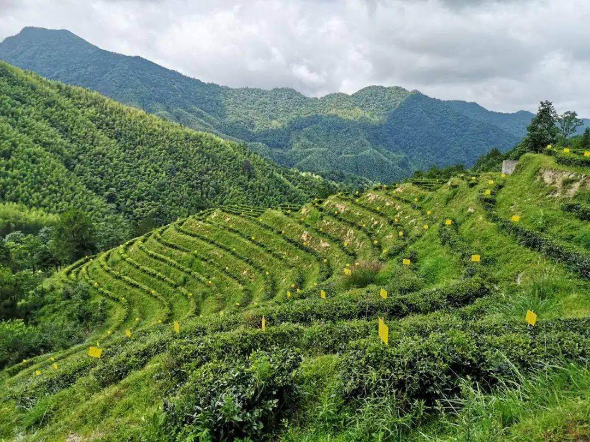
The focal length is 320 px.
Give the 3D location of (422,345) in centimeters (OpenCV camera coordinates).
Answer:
(235, 230, 594)

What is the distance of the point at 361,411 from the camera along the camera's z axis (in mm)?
5199

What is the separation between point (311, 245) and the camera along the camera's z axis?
33.5m

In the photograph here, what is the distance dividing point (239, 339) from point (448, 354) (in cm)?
489

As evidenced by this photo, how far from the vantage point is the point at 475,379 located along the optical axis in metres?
5.62

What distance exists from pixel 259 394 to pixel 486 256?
1499cm

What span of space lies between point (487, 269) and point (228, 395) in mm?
13908

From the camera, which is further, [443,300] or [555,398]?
[443,300]

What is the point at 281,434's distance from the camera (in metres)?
5.31

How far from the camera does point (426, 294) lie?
1257 centimetres

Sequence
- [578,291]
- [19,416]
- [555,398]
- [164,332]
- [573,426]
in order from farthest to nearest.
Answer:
1. [164,332]
2. [578,291]
3. [19,416]
4. [555,398]
5. [573,426]

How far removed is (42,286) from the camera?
40.4 metres

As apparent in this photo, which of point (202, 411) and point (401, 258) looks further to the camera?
point (401, 258)

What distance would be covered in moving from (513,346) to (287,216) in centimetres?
3588

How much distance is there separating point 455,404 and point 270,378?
3122mm

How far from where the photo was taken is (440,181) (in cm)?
3394

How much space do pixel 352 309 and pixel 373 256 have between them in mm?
13588

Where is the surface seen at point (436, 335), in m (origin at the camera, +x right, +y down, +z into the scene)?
(2.85, 2.30, 6.50)

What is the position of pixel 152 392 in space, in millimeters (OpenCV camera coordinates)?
(-3284, 3965, 7457)

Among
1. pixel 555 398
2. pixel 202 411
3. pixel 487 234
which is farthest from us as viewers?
pixel 487 234

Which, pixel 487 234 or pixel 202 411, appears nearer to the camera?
pixel 202 411

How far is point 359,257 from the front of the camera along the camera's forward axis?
2689 centimetres

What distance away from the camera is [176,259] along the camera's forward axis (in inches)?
1639
